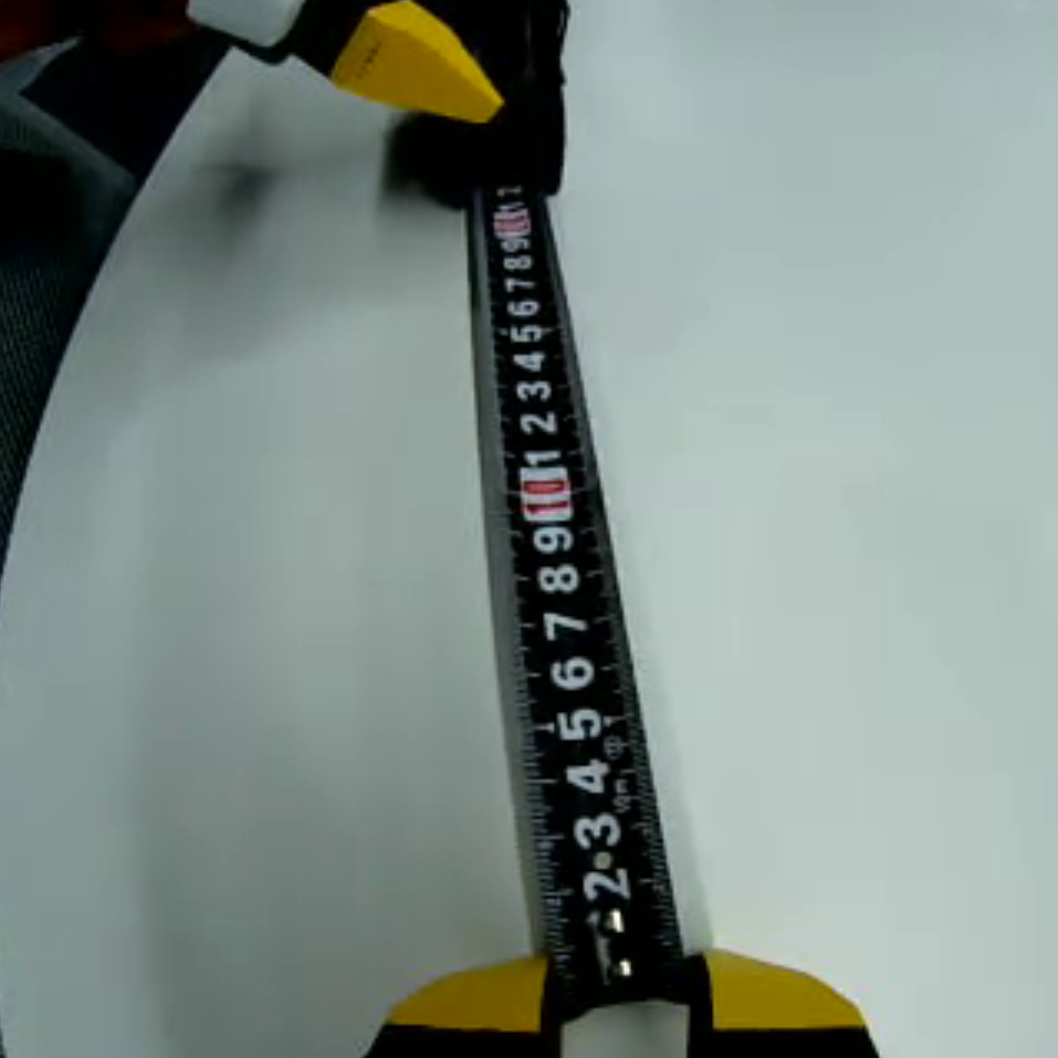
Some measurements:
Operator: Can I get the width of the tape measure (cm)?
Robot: I'd put it at 2.3 centimeters.
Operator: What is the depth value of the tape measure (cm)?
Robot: 11.8 centimeters, roughly.
